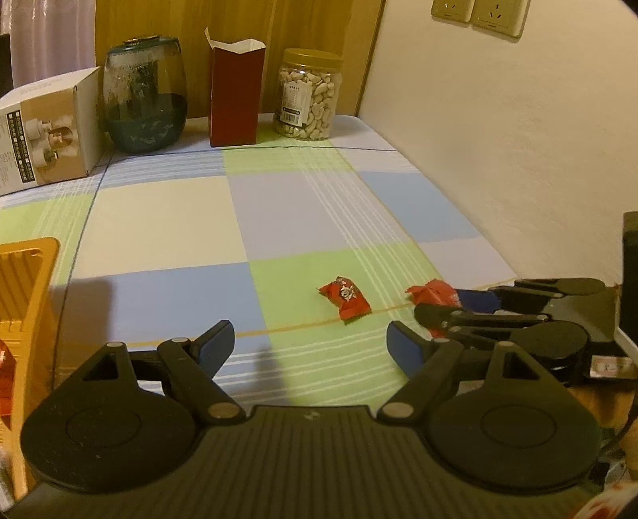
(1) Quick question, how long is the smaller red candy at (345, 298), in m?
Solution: Approximately 0.036 m.
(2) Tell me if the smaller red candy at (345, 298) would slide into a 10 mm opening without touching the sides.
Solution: No
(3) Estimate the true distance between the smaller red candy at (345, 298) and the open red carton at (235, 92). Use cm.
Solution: Estimated: 30.2 cm.
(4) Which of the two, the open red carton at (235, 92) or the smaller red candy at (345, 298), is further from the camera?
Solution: The open red carton is more distant.
